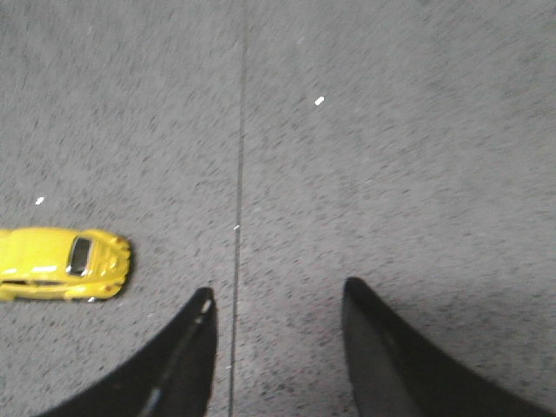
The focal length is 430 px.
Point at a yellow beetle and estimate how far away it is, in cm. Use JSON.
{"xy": [47, 262], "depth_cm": 26.5}
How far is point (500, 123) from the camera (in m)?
0.32
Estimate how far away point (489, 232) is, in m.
0.28
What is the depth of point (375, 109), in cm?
33.9
